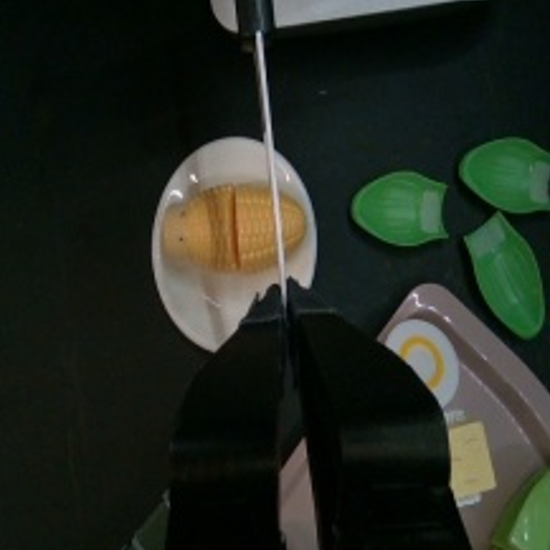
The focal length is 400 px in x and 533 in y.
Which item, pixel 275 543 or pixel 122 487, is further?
pixel 122 487

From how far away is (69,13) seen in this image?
26.0 centimetres

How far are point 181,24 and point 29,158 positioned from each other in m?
0.118

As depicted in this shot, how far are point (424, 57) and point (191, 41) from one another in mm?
149

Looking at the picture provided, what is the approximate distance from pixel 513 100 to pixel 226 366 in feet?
0.797

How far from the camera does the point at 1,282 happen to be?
246 millimetres

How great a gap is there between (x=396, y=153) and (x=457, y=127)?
40mm

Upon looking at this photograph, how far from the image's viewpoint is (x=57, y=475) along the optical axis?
0.236m

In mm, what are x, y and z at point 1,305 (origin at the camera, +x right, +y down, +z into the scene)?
(-172, 14, 245)

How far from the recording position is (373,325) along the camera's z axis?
24.0cm

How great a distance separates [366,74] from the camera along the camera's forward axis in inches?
9.89

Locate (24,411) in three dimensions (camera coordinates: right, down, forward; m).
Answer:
(-0.154, 0.063, 0.239)

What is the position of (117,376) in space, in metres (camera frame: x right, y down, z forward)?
(-0.096, 0.046, 0.240)

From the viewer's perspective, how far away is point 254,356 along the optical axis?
0.095 meters

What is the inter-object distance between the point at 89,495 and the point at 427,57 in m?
0.289

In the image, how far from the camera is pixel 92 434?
23.8 cm

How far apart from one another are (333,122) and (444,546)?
0.691 ft

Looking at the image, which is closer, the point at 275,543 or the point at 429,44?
the point at 275,543

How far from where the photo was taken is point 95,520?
23.3 cm

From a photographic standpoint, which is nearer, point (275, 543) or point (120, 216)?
point (275, 543)

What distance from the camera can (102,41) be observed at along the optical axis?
0.258 meters
